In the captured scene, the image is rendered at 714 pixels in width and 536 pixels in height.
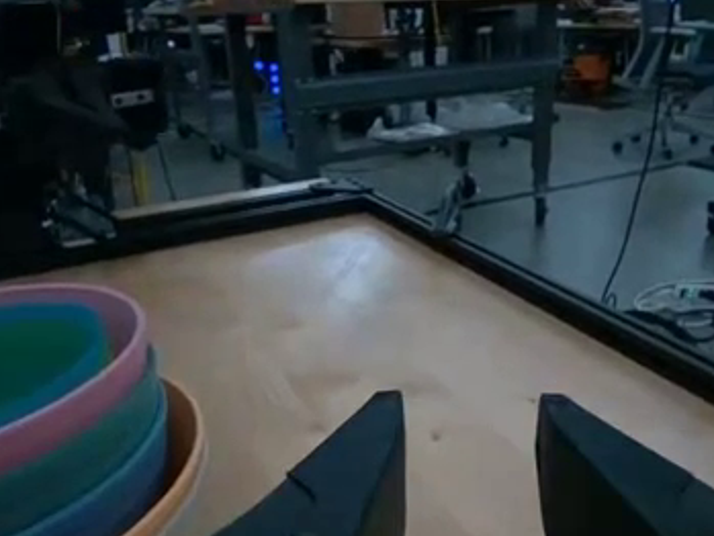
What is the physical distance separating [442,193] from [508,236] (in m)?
0.692

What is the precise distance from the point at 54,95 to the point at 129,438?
309 mm

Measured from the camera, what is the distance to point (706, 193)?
11.296ft

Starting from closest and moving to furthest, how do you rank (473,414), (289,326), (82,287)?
(82,287) → (473,414) → (289,326)

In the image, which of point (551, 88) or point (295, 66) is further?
point (551, 88)

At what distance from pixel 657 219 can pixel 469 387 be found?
303.5cm

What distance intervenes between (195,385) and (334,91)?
84.89 inches

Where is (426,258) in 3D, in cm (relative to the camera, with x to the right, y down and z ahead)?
(6.7, -0.8, 63.2)

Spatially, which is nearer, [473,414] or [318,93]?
[473,414]

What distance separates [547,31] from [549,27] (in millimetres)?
21

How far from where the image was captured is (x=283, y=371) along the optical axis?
44.8 centimetres

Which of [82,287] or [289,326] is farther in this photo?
[289,326]

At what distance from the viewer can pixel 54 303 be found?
11.35 inches

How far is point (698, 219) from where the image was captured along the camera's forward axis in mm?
3062

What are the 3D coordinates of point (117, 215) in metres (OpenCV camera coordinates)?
(-0.268, -0.057, 0.771)

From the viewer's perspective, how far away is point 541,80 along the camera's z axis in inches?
117.79

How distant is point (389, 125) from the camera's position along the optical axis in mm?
3046

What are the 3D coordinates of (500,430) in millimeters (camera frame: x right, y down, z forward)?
(81, 92, 368)

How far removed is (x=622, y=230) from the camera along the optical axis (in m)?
2.990

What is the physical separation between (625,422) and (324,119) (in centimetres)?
252.6

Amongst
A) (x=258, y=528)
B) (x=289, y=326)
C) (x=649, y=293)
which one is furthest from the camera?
(x=649, y=293)

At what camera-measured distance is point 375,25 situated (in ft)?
14.367

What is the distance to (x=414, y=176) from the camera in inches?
151.85
